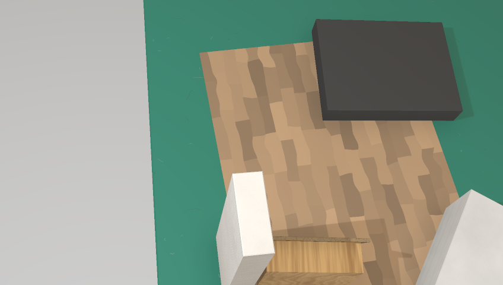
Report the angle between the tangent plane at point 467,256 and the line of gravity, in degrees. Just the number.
90
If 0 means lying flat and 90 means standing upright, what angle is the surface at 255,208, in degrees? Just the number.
0
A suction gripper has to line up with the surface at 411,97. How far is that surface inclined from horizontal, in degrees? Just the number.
0
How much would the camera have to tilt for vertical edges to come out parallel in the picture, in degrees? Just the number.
64
